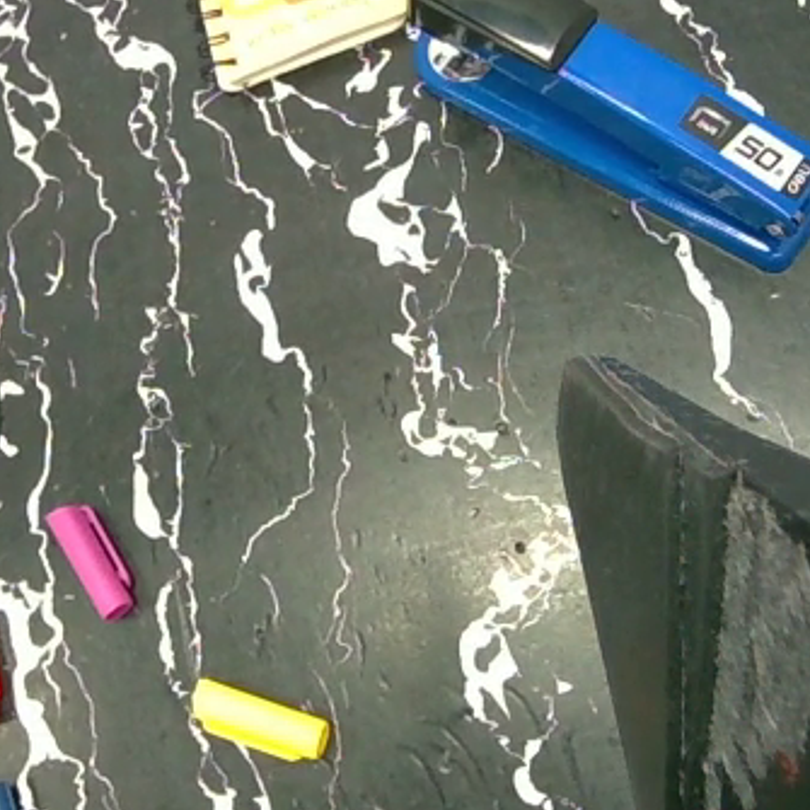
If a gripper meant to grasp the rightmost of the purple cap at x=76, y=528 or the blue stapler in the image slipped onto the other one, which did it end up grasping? The purple cap
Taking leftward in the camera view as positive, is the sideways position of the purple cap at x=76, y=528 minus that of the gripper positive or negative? Positive
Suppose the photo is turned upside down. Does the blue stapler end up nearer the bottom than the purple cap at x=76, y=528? Yes
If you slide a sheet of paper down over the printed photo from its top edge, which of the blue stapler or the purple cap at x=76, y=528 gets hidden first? The blue stapler
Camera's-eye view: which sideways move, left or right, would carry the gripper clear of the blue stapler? Left
